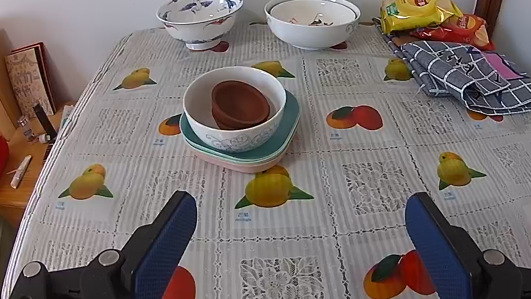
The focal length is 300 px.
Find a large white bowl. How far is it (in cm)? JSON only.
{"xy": [329, 31], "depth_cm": 53.6}
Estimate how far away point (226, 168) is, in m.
0.354
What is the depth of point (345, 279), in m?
0.262
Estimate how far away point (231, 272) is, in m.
0.261
